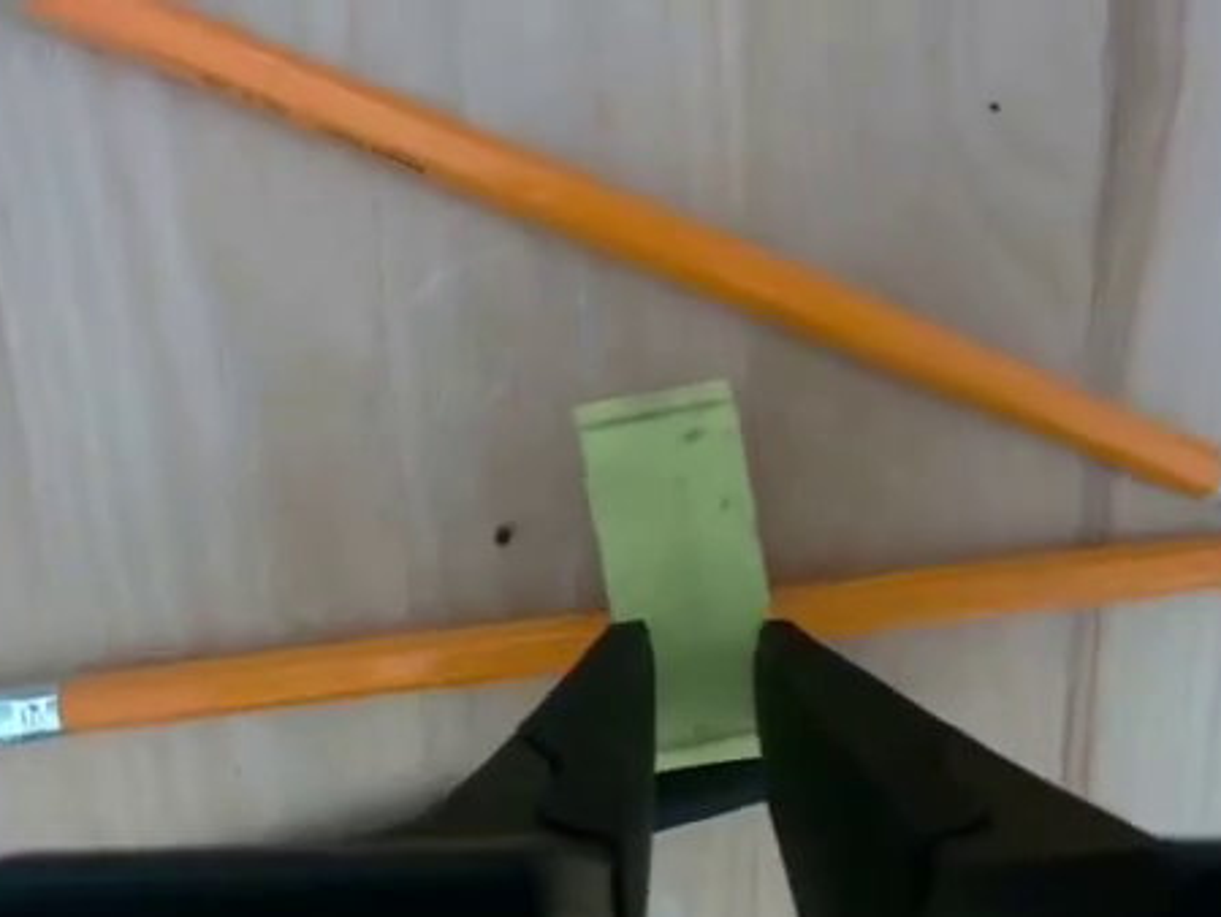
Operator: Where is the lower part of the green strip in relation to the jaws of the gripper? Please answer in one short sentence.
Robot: The lower part of the green strip is between the two black gripper jaws.
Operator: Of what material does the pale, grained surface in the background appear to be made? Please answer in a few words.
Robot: Light-coloured wood
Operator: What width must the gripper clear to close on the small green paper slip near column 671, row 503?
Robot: 19 millimeters
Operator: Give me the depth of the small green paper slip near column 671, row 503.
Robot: 105 millimeters
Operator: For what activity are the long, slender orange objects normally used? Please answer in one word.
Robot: Writing
